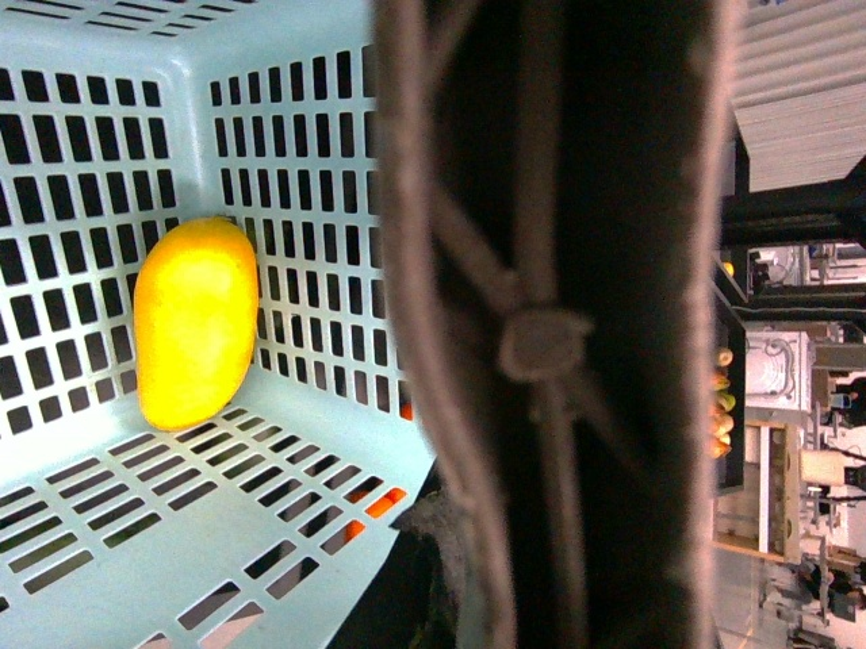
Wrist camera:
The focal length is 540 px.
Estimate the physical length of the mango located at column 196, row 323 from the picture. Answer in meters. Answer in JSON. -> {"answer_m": 0.117}
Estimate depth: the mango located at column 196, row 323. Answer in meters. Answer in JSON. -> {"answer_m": 0.283}
